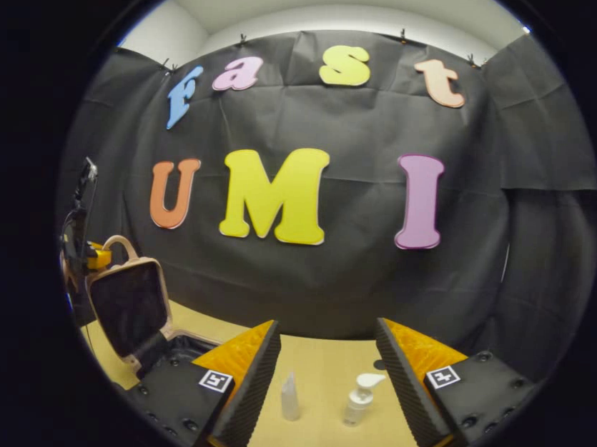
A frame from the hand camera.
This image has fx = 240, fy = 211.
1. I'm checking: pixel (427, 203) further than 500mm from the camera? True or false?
True
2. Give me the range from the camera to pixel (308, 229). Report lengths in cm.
70.5
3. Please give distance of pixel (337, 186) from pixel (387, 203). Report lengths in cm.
17.2
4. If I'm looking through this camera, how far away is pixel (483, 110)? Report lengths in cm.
62.6
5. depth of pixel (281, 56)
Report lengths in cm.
75.9
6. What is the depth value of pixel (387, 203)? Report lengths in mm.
651
